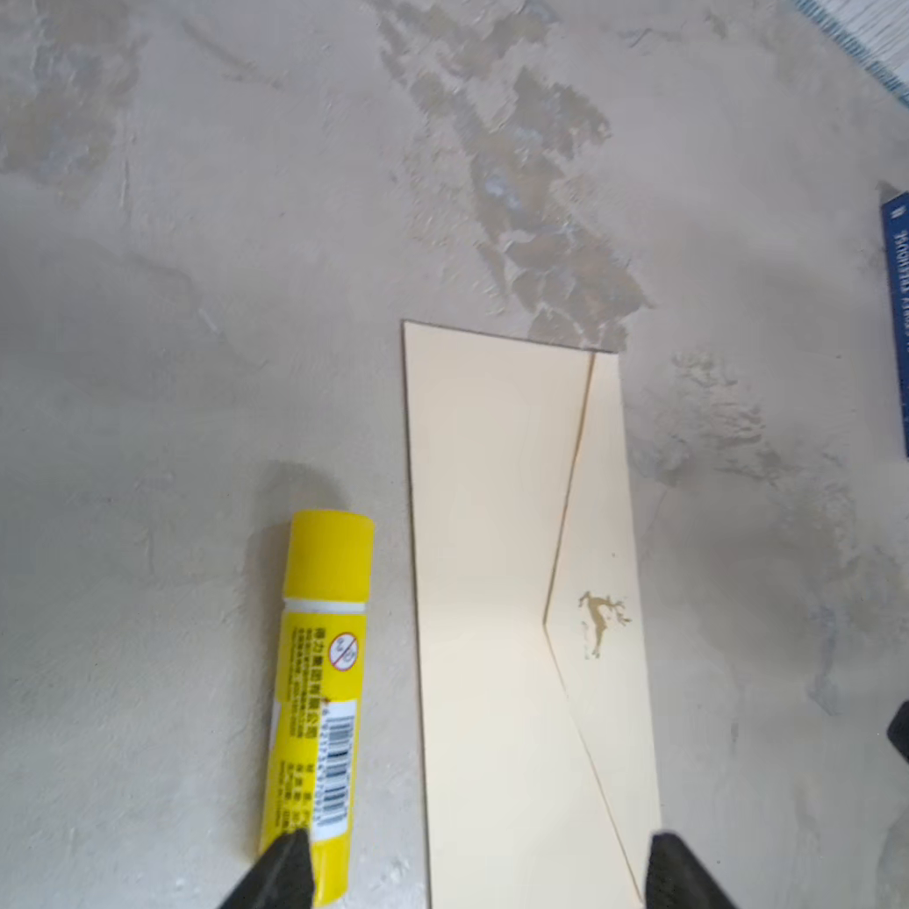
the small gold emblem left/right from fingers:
55 mm to the right
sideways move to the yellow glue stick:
44 mm to the left
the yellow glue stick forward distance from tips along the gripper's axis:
62 mm
